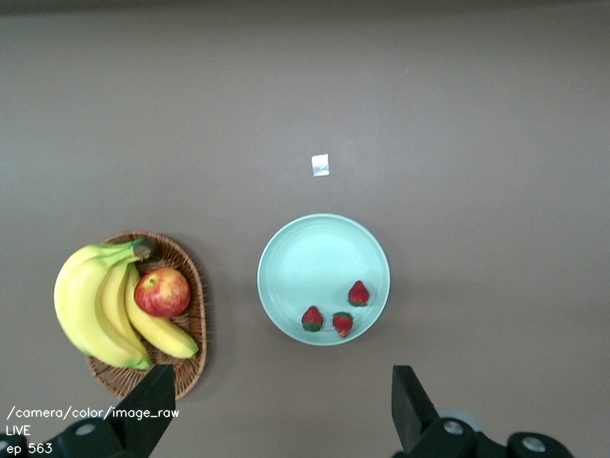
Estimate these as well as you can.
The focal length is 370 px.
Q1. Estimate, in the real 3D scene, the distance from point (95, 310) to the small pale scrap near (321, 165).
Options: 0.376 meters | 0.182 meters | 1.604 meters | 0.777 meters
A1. 0.376 meters

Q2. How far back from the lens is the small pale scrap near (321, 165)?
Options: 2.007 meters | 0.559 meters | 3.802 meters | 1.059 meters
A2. 0.559 meters

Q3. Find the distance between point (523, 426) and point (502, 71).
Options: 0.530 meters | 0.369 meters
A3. 0.530 meters

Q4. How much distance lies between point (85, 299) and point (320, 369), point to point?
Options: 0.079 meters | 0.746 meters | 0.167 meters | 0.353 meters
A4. 0.353 meters

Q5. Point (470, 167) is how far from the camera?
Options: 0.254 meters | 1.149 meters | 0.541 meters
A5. 0.541 meters

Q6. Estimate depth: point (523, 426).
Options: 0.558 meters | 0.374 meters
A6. 0.558 meters

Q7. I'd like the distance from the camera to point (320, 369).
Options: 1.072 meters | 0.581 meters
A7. 0.581 meters

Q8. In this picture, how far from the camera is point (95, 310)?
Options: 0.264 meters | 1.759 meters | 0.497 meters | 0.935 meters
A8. 0.497 meters

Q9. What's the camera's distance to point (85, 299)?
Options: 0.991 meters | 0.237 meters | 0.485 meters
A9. 0.485 meters

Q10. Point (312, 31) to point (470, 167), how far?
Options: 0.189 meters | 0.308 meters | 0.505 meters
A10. 0.308 meters

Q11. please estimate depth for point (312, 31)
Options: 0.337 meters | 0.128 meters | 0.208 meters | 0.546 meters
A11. 0.546 meters

